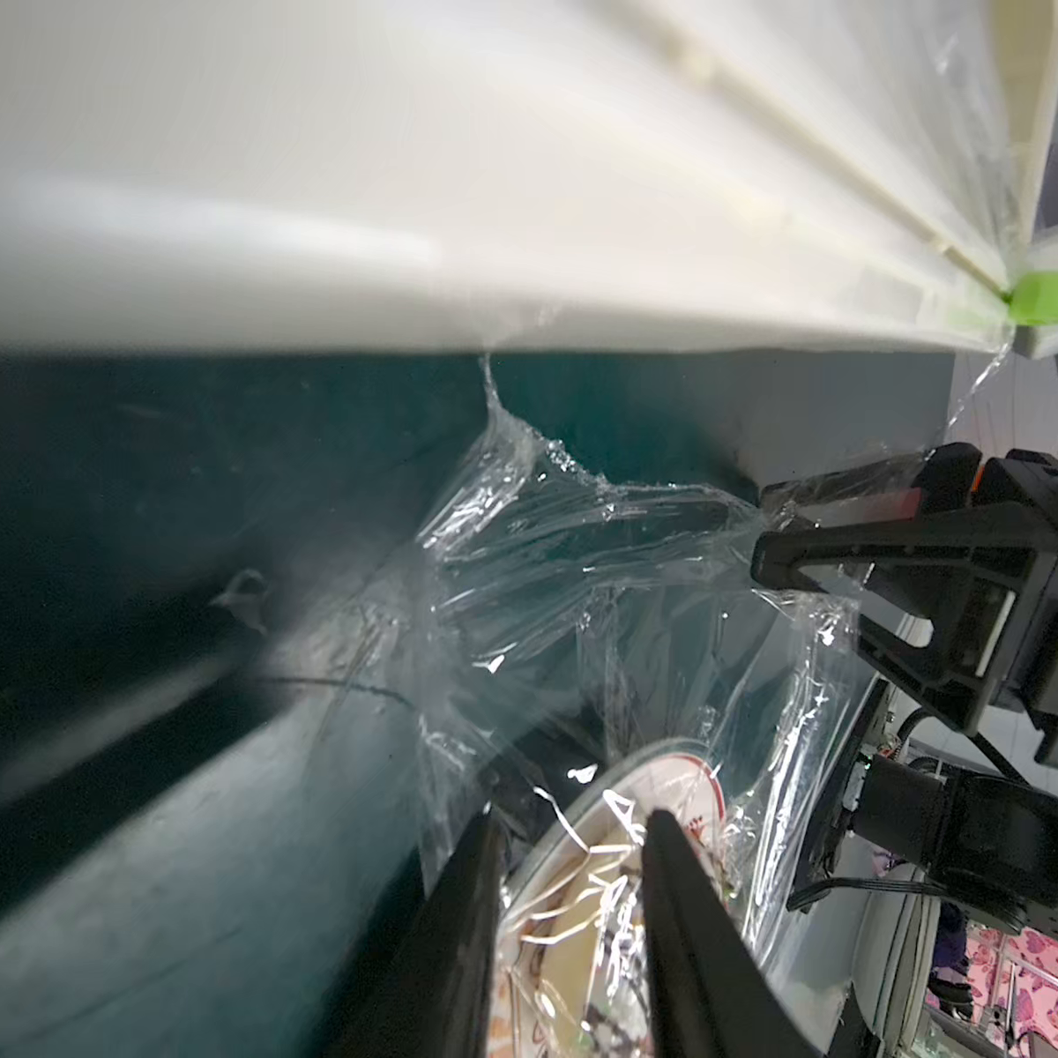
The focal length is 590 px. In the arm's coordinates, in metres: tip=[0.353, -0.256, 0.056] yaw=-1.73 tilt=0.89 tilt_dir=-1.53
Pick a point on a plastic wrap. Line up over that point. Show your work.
Plastic wrap: pixel (621, 685)
Going straight down, the gripper lands at: (408, 732)
Offset right in the image: about 0.073 m
Offset up in the image: about -0.024 m, ignoring height (the point only appears above the landing spot because of the viewpoint)
Image right, in the arm's axes = (cos(yaw), sin(yaw)) = (cos(-1.73), sin(-1.73)) = (-0.159, -0.987)
Image up, in the arm's axes = (-sin(yaw), cos(yaw)) = (0.987, -0.159)
Move = offset right * image right + offset up * image up = 0.073 * (-0.159, -0.987) + (-0.024) * (0.987, -0.159) = (-0.035, -0.068) m
New position = tip + move = (0.353, -0.256) + (-0.035, -0.068) = (0.318, -0.324) m
Length of the move = sqrt((-0.035)^2 + (-0.068)^2) = 0.076 m
Lined up to begin with (within 0.02 m)? 0.076 >= 0.02, so no
